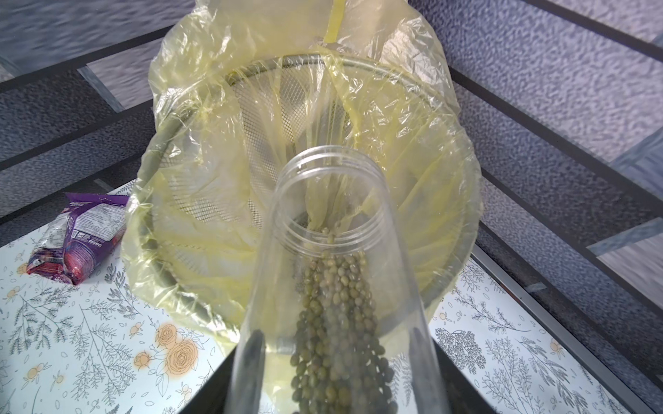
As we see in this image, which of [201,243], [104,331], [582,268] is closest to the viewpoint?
[201,243]

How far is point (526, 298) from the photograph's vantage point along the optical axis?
393 millimetres

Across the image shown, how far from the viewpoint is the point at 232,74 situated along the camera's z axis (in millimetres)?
193

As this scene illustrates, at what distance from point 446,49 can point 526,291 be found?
40.2cm

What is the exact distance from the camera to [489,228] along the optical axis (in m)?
0.411

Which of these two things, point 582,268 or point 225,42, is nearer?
point 225,42

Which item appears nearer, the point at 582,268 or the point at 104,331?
the point at 582,268

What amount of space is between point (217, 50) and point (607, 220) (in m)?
0.436

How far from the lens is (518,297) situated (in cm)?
39.0

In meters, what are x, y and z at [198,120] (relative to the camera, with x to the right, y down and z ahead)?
(-0.104, -0.063, 0.183)

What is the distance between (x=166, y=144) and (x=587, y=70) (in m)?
0.381

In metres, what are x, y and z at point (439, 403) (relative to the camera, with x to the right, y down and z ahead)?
(0.031, 0.052, 0.066)

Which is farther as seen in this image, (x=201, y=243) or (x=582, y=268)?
(x=582, y=268)

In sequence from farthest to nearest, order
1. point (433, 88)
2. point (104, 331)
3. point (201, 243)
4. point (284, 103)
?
point (104, 331) → point (284, 103) → point (433, 88) → point (201, 243)

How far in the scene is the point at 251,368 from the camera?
0.256ft

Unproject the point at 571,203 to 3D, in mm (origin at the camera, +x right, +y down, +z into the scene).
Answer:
(304, -5, 292)

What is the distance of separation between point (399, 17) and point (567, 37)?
177mm

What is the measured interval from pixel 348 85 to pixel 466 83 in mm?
198

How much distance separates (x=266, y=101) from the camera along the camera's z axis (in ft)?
0.728

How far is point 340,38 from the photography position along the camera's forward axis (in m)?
0.207

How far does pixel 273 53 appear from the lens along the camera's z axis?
0.654 ft

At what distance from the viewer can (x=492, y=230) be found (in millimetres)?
407

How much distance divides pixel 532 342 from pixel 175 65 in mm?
537
